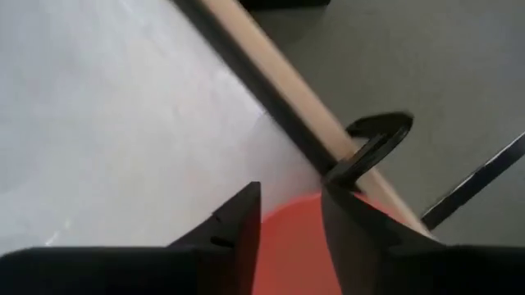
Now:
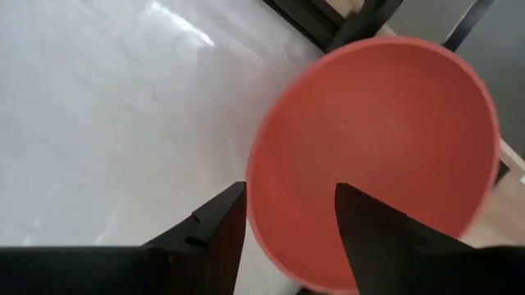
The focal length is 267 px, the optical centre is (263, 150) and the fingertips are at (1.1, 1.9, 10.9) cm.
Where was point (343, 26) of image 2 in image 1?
[335, 167]
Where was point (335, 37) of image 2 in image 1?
[329, 172]
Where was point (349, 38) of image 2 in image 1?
[336, 178]
